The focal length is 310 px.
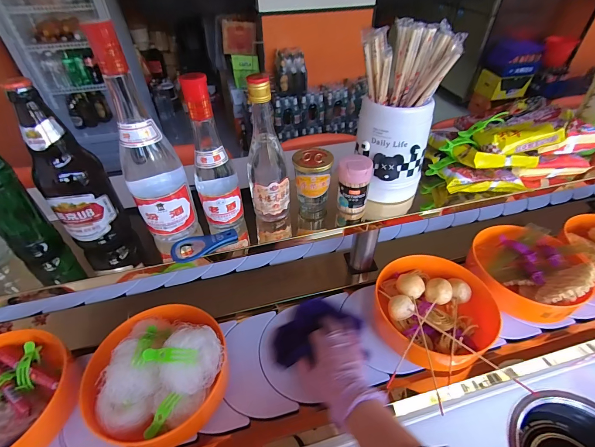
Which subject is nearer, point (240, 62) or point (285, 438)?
point (285, 438)

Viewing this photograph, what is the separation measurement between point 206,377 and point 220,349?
39 millimetres

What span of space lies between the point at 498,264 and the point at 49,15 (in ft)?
9.160

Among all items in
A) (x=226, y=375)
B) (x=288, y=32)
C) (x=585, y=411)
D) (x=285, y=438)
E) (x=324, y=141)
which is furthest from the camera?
(x=288, y=32)

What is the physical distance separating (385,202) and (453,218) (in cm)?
36.9

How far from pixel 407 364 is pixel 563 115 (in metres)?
0.457

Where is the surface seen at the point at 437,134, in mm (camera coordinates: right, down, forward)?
(248, -157, 549)

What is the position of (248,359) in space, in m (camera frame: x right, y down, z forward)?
(-0.084, 0.234, 0.533)

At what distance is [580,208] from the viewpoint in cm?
78.5

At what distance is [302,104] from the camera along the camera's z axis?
2405mm

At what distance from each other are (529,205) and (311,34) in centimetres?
211.1

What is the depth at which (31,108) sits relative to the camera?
33.6cm

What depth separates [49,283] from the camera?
1.520ft

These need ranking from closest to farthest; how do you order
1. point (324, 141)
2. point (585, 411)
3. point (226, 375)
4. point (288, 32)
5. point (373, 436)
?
point (373, 436) < point (226, 375) < point (585, 411) < point (324, 141) < point (288, 32)

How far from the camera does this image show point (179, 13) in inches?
83.65

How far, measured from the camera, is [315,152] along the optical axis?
1.525 ft

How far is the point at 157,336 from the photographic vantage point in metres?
0.497

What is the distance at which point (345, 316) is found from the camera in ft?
1.860

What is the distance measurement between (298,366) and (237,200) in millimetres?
286

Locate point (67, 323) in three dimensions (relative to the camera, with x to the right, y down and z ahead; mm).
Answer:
(-1465, 637, 1976)

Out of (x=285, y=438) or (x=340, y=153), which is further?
(x=285, y=438)

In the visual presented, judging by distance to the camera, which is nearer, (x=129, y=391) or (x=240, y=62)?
(x=129, y=391)

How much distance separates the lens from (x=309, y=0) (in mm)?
2199
